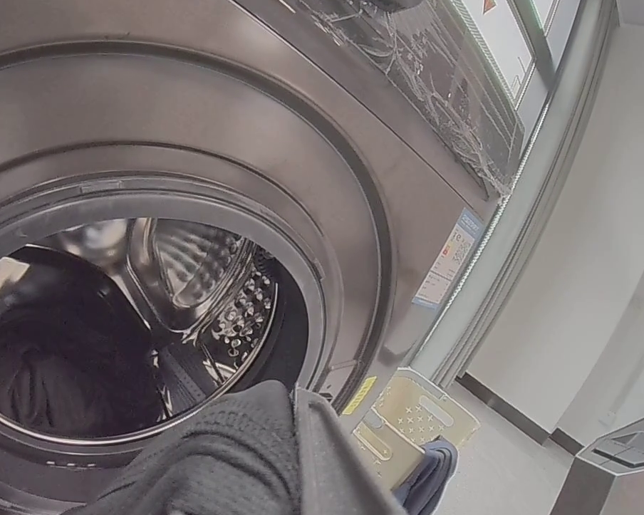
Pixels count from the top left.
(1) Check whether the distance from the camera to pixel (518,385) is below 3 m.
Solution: yep
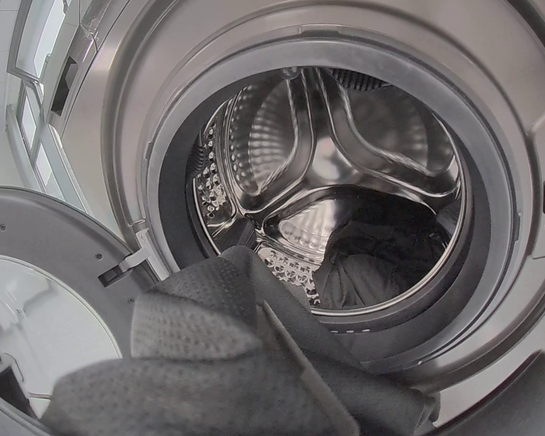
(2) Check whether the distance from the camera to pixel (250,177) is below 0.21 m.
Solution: nope
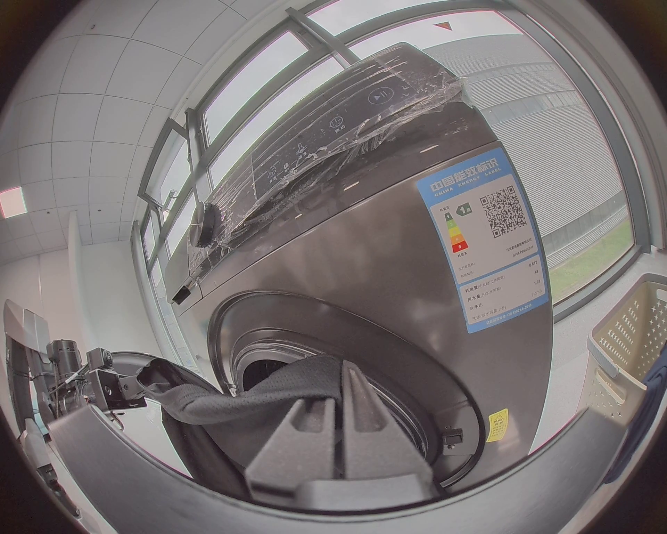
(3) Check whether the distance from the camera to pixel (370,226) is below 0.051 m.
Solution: nope
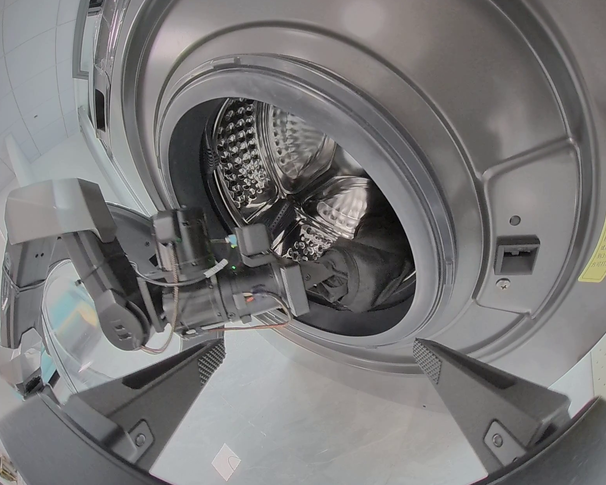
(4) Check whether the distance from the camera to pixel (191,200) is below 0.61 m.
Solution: yep
